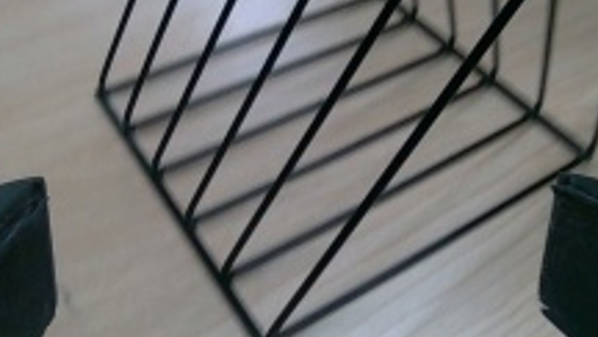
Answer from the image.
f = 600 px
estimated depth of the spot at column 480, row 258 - 26.2 centimeters
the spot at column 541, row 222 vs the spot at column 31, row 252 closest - the spot at column 31, row 252
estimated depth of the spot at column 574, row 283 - 9.0 centimeters
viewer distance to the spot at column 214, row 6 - 35.3 centimeters
